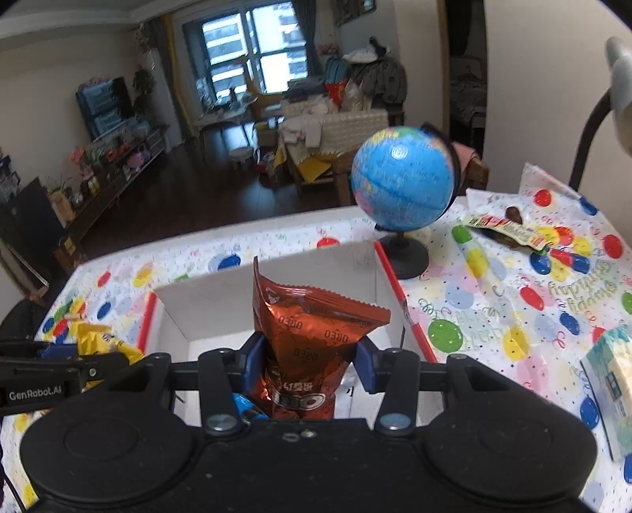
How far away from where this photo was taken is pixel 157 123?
3.728 metres

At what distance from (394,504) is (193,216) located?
7.988 feet

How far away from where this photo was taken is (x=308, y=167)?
76.86 inches

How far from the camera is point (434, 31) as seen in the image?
4.339 ft

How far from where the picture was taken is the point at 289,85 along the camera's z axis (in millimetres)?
3884

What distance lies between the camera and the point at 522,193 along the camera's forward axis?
48.8 centimetres

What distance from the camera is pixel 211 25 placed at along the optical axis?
10.770 feet

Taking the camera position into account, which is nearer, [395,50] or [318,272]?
[318,272]

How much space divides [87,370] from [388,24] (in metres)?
2.291

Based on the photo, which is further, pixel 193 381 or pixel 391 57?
pixel 391 57

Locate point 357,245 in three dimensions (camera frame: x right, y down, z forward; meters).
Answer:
(0.053, -0.027, 0.331)

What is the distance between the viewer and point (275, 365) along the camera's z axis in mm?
125

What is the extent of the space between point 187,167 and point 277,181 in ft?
5.091

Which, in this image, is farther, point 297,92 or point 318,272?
point 297,92

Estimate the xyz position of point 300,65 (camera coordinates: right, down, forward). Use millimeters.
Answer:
(-148, -3226, 3869)

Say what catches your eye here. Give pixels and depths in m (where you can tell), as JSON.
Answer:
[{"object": "pale box", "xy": [610, 387]}, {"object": "blue globe", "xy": [403, 178], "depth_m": 0.307}, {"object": "copper packet", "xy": [305, 355], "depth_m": 0.121}, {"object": "chocolate wrapper", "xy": [509, 229], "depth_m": 0.420}]

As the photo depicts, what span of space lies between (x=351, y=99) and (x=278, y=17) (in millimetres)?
3212

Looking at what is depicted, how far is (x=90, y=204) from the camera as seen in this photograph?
2224mm
